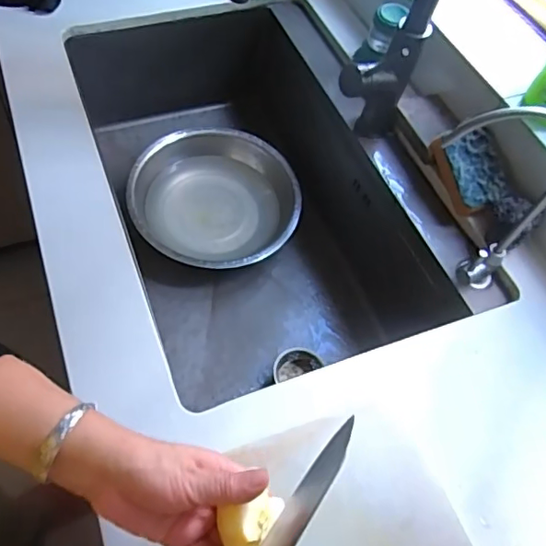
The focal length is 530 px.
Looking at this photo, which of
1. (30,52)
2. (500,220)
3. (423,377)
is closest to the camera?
(423,377)

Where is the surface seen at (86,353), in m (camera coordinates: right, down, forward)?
(-0.197, 0.082, 0.549)

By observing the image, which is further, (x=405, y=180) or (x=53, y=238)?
(x=405, y=180)

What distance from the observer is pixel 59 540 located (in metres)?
1.022

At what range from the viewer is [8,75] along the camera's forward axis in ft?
2.322

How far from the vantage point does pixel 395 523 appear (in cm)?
51.0

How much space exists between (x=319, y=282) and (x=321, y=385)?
1.129 feet

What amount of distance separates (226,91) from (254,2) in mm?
172

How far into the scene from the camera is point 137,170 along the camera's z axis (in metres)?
0.850

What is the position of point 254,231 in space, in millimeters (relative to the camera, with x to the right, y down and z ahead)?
(-35, -73, 901)

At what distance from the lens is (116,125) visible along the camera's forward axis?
979 mm

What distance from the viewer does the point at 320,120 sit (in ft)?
3.356

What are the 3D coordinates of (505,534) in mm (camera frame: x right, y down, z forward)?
(209, 236, 536)

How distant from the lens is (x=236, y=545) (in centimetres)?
38.6

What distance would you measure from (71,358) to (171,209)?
0.420 meters

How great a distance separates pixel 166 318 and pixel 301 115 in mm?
487

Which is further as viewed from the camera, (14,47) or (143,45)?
(143,45)

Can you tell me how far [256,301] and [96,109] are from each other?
0.472m

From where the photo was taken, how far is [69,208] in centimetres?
62.1

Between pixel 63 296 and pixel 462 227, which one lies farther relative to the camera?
pixel 462 227

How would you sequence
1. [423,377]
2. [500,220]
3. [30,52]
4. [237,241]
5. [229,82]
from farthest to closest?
[229,82], [237,241], [30,52], [500,220], [423,377]

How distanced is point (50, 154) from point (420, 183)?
50.8 cm

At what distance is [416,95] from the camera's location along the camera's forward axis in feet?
2.599
